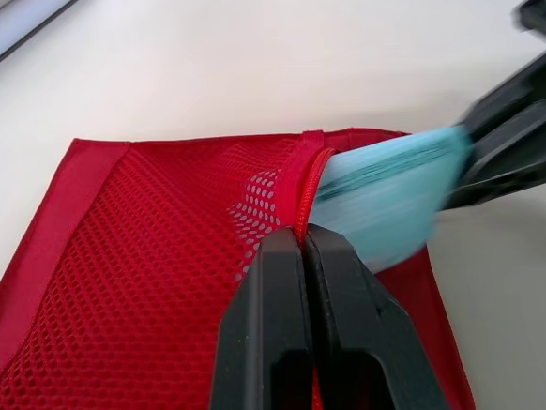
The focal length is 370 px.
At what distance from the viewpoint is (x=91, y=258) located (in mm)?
163

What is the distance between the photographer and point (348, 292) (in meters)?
0.065

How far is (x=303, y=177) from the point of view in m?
0.112

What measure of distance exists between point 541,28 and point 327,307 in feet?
0.524

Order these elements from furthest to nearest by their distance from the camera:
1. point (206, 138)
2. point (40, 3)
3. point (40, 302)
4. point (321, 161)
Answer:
point (40, 3)
point (206, 138)
point (40, 302)
point (321, 161)

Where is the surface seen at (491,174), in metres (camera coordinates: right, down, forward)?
(0.072, -0.010, 0.121)

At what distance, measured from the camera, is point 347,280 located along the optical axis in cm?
6.7

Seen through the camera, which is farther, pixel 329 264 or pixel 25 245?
pixel 25 245

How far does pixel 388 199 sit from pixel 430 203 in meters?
0.016

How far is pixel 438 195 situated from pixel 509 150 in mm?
26

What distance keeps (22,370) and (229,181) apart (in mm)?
111

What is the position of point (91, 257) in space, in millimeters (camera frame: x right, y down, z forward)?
(-82, 24, 164)

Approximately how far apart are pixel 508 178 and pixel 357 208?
0.050 metres

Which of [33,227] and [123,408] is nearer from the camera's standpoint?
[123,408]

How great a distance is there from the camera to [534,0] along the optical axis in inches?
6.11

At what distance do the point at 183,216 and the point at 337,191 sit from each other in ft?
0.253

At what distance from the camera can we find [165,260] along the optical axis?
0.151 meters

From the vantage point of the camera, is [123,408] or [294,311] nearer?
[294,311]

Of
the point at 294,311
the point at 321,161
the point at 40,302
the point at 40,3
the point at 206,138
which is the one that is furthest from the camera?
the point at 40,3

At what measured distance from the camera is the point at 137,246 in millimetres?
162

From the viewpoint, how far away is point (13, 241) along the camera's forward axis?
18.9 centimetres

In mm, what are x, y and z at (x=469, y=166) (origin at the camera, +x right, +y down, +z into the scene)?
(67, -13, 126)

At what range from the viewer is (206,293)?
136 mm
